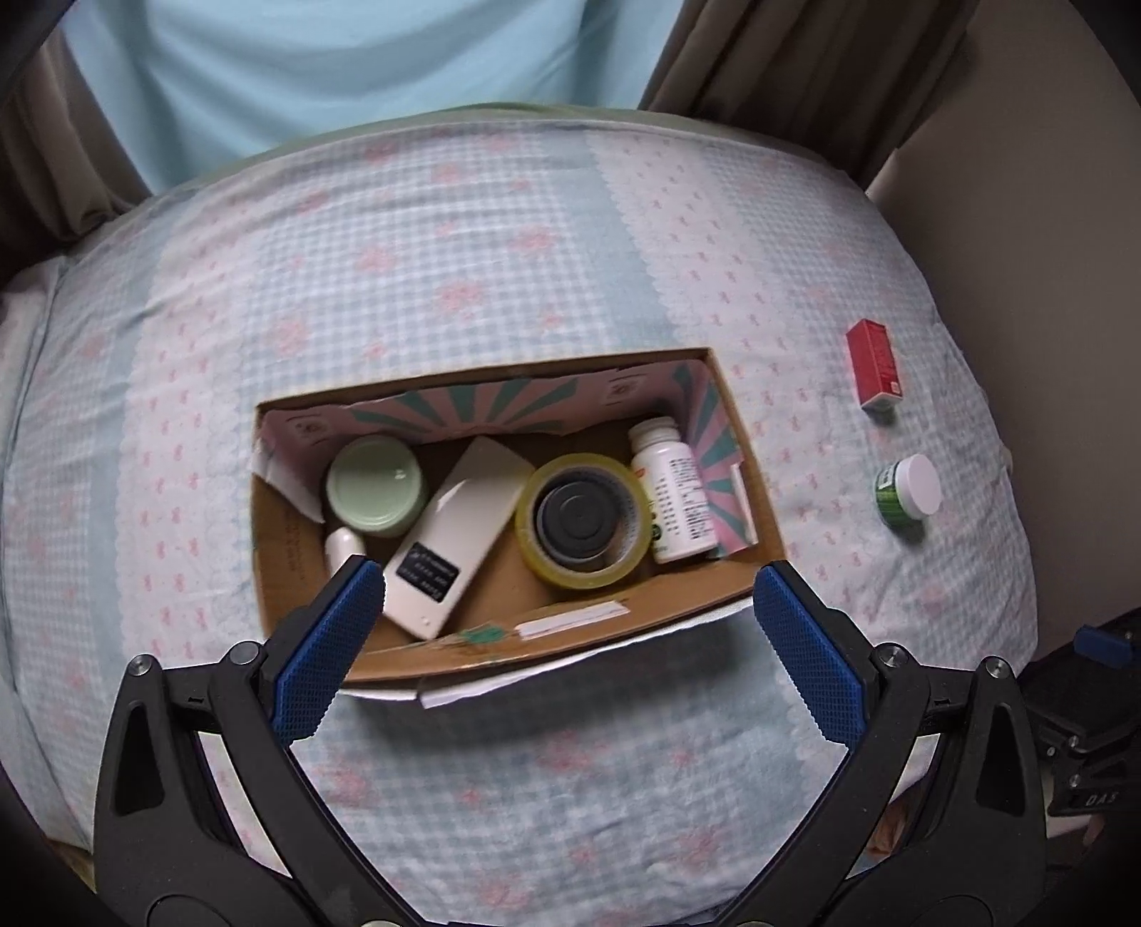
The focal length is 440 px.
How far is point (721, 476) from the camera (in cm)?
30.4
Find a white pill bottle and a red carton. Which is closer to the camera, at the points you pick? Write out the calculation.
White pill bottle: at (674, 500), depth: about 31.8 cm
Red carton: at (874, 364), depth: about 42.7 cm
Depths: 31.8 < 42.7
Closer: white pill bottle
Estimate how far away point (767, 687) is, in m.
0.310
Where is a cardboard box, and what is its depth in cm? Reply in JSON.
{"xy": [286, 528], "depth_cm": 25.0}
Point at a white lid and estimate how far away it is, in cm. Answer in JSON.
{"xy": [908, 489], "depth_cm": 35.8}
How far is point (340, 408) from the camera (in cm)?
26.5
